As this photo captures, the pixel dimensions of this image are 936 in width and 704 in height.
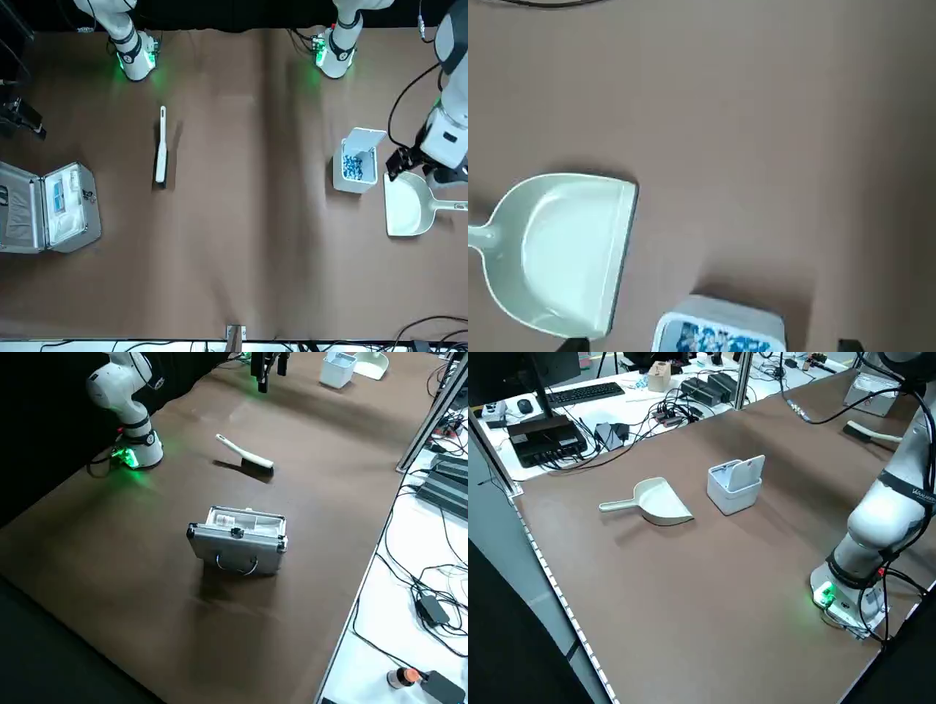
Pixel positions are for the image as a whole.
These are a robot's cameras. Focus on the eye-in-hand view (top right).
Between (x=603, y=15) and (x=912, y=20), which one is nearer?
(x=912, y=20)

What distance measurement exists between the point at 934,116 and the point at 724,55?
295mm

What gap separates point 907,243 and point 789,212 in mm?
162

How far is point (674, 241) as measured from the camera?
595 millimetres

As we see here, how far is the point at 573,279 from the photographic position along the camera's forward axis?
62.1cm

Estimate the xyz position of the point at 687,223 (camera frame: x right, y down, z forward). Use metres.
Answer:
(-0.020, 0.067, 0.593)

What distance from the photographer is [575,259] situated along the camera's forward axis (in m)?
0.622

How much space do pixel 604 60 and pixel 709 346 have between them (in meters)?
0.430

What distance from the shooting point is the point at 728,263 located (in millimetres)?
577

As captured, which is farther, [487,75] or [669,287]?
[487,75]

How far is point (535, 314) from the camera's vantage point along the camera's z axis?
0.614m

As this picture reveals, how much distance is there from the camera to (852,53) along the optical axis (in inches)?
22.12

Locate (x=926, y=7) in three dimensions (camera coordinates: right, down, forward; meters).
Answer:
(0.297, -0.221, 0.546)

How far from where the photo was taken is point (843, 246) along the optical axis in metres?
0.548

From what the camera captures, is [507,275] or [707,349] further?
[507,275]

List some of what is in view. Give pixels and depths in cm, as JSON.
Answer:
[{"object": "dustpan", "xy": [559, 252], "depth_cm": 62.8}]

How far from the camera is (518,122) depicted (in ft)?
2.142

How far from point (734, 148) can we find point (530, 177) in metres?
0.307
